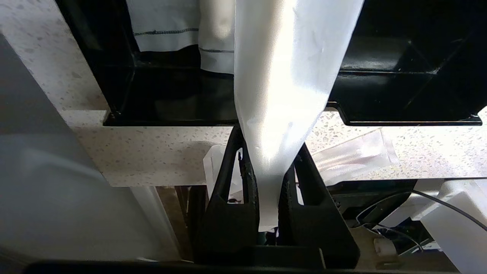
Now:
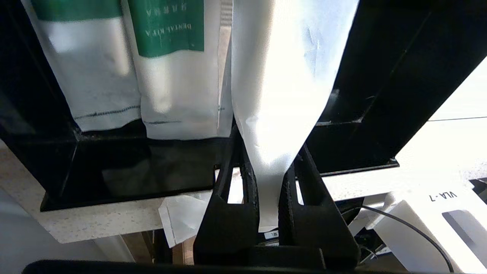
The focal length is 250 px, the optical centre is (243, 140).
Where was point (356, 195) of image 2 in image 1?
[410, 176]
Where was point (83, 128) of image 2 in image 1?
[141, 48]
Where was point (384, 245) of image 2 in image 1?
[431, 239]
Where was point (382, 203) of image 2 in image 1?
[437, 192]
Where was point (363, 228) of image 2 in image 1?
[408, 218]
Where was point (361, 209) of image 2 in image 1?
[411, 195]
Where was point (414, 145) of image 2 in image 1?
out of view
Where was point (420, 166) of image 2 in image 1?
out of view
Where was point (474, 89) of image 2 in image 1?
out of view
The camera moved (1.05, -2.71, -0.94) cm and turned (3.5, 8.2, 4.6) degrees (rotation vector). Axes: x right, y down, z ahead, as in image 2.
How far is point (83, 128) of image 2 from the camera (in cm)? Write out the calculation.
In image 1: (141, 48)
Lens distortion: small
With the camera's turn undone = (141, 48) rotated by (-3.5, -8.2, -4.6) degrees = (92, 69)
Shift in y = 69 - 128 = -59 px
Pixels from centre = 69 - 140 = -71 px
Depth = (focal length · move down - pixels from centre · move ahead) / shift = (250 · (-2.71) - (-71) · (-0.94)) / (-59) = (-677.5 - 66.74) / (-59) = -744.24 / (-59) = 12.6 cm
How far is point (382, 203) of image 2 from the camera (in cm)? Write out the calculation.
In image 1: (437, 192)
Lens distortion: small
With the camera's turn undone = (437, 192) rotated by (-3.5, -8.2, -4.6) degrees = (391, 189)
Shift in y = 189 - 203 = -14 px
Pixels from centre = 189 - 140 = 49 px
Depth = (focal length · move down - pixels from centre · move ahead) / shift = (250 · (-2.71) - 49 · (-0.94)) / (-14) = (-677.5 - (-46.06)) / (-14) = -631.44 / (-14) = 45.1 cm
